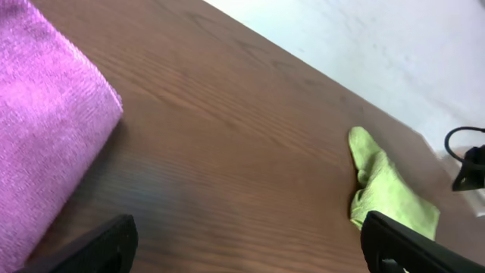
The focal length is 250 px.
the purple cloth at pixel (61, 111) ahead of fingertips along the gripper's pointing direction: 6 centimetres.
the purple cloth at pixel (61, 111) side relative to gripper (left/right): Left.
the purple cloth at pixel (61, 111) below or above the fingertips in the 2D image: Above.
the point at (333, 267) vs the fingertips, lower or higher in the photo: Lower.
